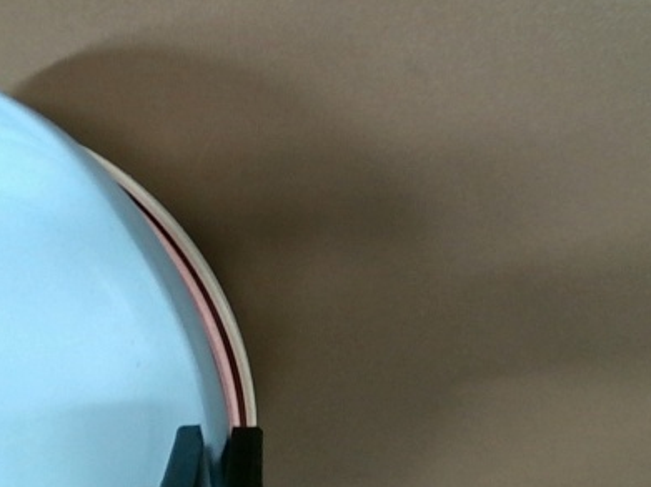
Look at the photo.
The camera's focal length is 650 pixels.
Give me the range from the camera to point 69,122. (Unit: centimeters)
Approx. 20.8 cm.
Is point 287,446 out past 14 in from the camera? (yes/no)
No.
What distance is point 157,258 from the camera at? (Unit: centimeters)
Approx. 15.6 cm.
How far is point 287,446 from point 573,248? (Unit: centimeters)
Approx. 11.0 cm.
